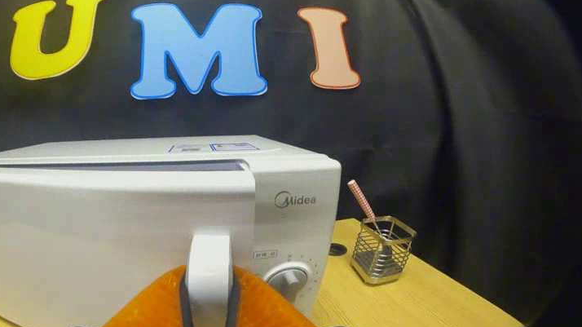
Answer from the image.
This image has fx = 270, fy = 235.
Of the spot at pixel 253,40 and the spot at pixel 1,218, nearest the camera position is the spot at pixel 1,218.
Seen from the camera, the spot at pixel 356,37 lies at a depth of 678 mm.
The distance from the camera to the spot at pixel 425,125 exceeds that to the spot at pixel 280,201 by 514 mm.
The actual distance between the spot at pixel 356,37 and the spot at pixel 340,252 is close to 636 mm.
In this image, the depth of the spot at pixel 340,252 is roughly 499 mm.
